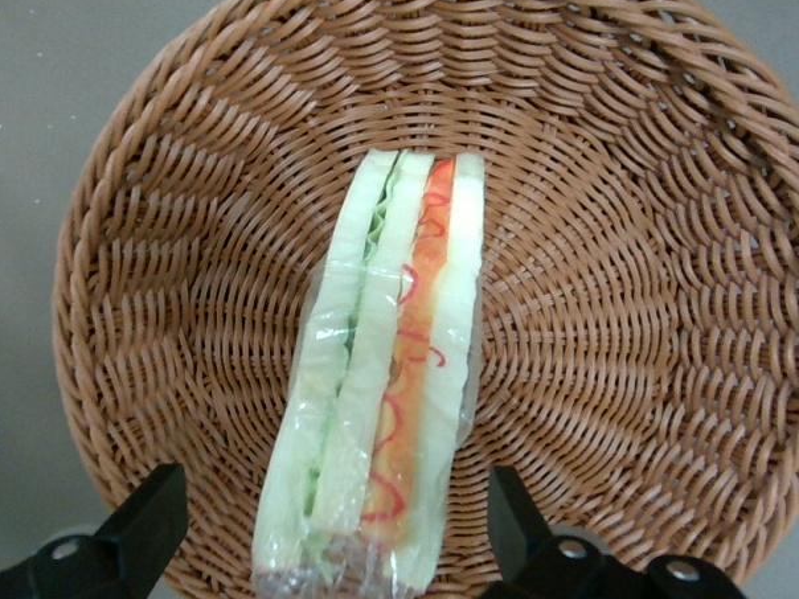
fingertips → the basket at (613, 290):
0.138 m
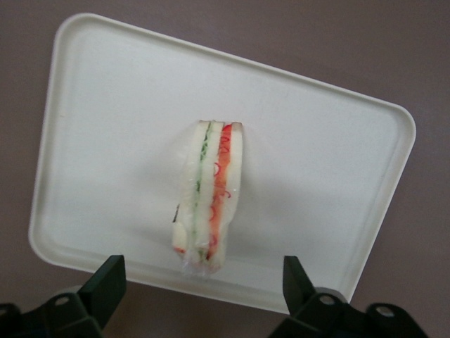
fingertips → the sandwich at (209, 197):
0.073 m
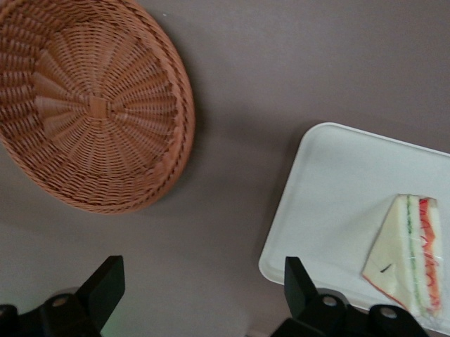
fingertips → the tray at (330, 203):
0.277 m
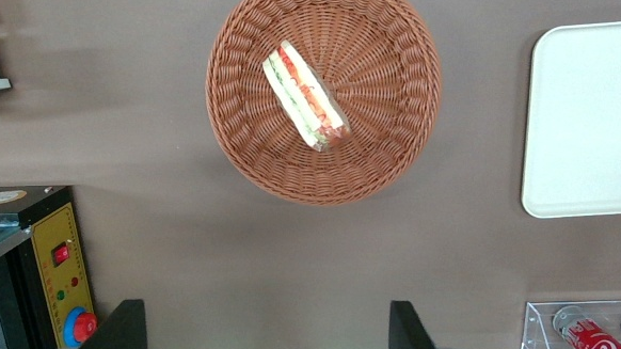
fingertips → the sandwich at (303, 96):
0.344 m
